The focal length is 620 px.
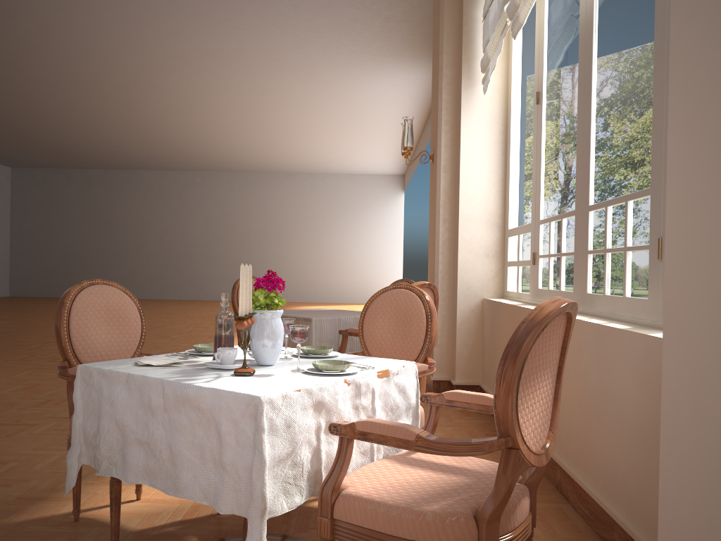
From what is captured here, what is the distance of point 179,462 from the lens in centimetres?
165

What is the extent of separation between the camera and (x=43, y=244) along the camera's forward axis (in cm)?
1942

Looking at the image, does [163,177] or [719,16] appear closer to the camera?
[719,16]

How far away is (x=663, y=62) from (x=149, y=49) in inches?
313

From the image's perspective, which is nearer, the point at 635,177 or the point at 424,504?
the point at 424,504

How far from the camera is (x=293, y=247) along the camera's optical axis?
762 inches

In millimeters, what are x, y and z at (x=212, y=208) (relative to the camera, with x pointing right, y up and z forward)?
(-4576, 2147, 19367)

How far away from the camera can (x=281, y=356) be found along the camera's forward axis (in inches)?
86.3

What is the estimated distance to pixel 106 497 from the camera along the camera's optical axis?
105 inches

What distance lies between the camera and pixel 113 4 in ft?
23.6

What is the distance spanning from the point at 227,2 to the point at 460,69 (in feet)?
11.7

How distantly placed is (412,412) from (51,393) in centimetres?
374

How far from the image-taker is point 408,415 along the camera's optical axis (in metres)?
2.09

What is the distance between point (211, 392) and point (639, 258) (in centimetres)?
171

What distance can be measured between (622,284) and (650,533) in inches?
39.8

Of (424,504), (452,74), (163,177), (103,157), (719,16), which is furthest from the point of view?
(163,177)

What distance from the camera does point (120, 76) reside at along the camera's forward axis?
389 inches

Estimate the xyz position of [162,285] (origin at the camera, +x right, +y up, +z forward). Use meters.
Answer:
(-6.14, -0.23, 19.40)

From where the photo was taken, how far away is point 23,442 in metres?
3.45

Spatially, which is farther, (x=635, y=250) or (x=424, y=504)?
(x=635, y=250)

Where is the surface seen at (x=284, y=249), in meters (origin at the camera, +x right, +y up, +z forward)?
(-2.35, 0.88, 19.35)

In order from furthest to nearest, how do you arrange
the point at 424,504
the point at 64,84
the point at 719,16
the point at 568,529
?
the point at 64,84 > the point at 568,529 > the point at 424,504 > the point at 719,16

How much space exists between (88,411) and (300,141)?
43.3ft
